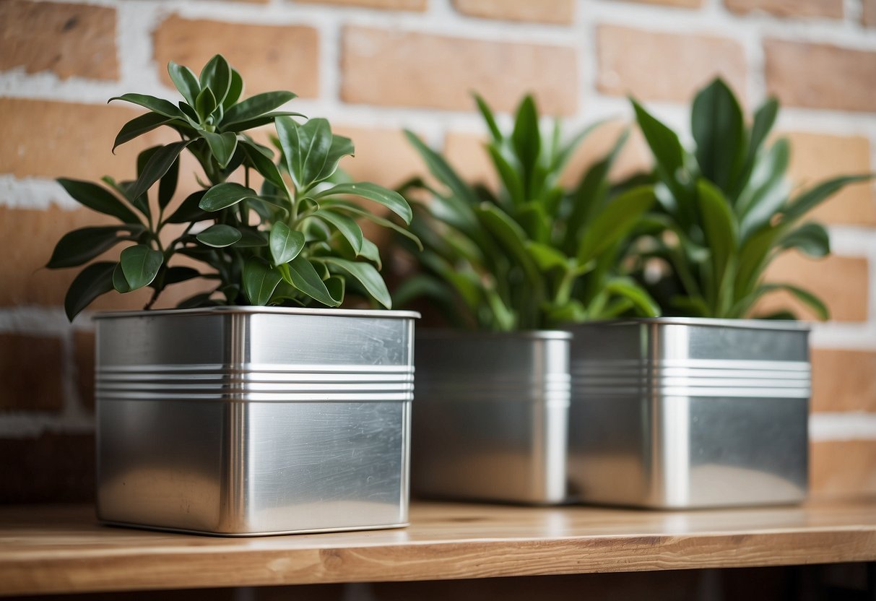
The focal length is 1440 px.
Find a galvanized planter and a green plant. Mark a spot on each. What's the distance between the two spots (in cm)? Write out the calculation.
Galvanized planter: pixel (254, 420), depth ≈ 76.7 cm
Green plant: pixel (230, 213), depth ≈ 81.7 cm
Gap across the image ≈ 11.5 cm
Depth gap = 81.7 - 76.7 = 5.0 cm
Distance = √(gap across the image² + depth gap²) = √(11.5² + 5.0²) = 12.5 cm
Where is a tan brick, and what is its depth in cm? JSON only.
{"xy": [453, 71], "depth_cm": 106.8}
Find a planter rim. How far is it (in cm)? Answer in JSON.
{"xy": [264, 310], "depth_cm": 76.8}
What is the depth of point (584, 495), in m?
0.950
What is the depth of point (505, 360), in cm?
93.8
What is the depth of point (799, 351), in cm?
96.8
